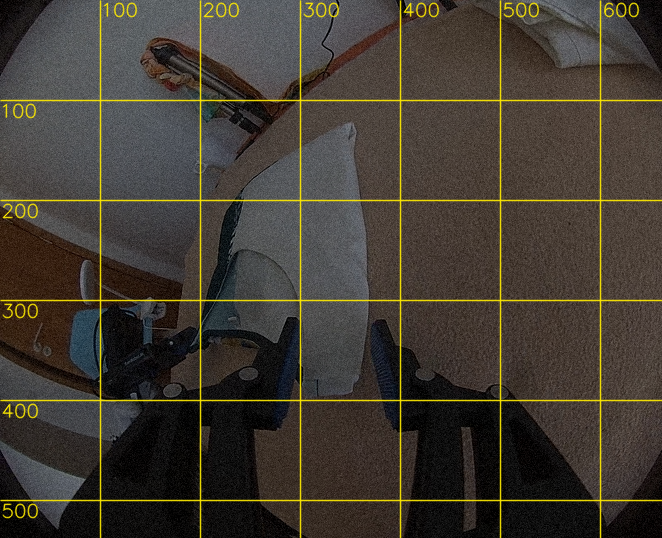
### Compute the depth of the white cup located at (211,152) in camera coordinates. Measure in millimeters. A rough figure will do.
521 mm from the camera.

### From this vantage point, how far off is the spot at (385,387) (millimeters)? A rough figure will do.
The camera is 80 mm from the spot at (385,387).

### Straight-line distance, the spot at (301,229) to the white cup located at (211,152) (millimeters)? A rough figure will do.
Looks like 490 mm.

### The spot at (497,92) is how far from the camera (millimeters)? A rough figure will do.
Roughly 118 mm.

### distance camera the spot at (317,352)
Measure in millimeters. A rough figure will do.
Its depth is about 140 mm.

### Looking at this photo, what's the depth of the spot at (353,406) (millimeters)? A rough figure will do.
It's 131 mm away.

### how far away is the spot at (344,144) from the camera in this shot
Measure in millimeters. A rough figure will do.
It's roughly 199 mm from the lens.

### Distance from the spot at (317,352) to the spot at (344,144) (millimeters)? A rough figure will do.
Approximately 163 mm.

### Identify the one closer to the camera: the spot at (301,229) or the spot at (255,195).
The spot at (301,229) is closer to the camera.

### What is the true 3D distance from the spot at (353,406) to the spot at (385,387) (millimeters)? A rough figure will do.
Somewhere around 65 mm.

